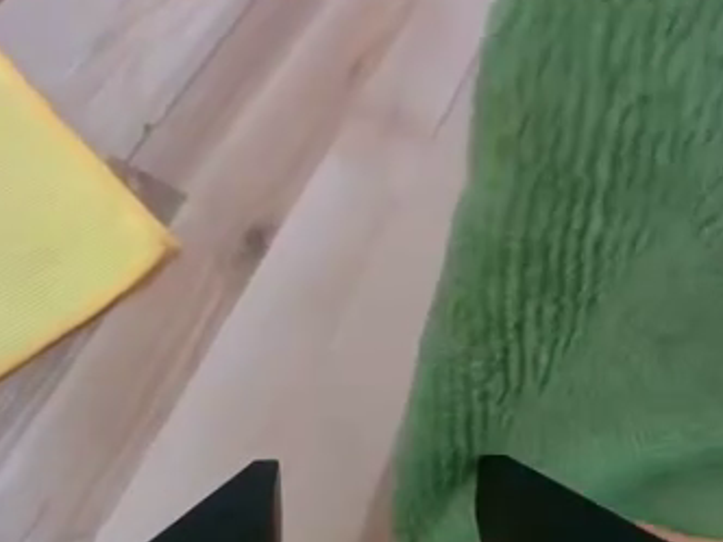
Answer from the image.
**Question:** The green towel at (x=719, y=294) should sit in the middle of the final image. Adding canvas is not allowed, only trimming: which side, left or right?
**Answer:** left

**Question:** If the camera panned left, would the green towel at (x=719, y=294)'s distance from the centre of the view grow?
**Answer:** yes

